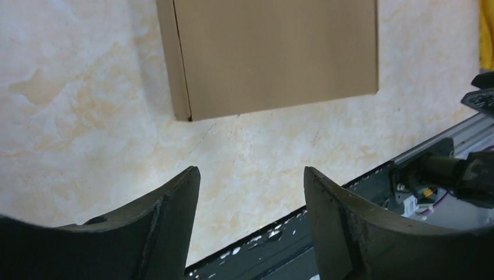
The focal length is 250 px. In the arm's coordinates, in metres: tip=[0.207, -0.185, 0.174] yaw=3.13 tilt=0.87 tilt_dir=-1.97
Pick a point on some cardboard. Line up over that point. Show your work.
Cardboard: pixel (263, 55)
Going straight down, the gripper lands at: (193, 145)
Gap right in the picture ~ 0.058 m
Gap up in the picture ~ 0.097 m
Picture right, in the arm's axes = (cos(yaw), sin(yaw)) = (cos(3.13), sin(3.13)) = (-1.000, 0.012)
Picture up, in the arm's axes = (-sin(yaw), cos(yaw)) = (-0.012, -1.000)
Move = gap right * picture right + gap up * picture up = 0.058 * (-1.000, 0.012) + 0.097 * (-0.012, -1.000) = (-0.059, -0.096) m
Target = tip + move = (0.207, -0.185) + (-0.059, -0.096) = (0.148, -0.281) m
Distance to move = sqrt((-0.059)**2 + (-0.096)**2) = 0.113 m
Lined up to begin with (within 0.02 m)? 0.113 >= 0.02, so no
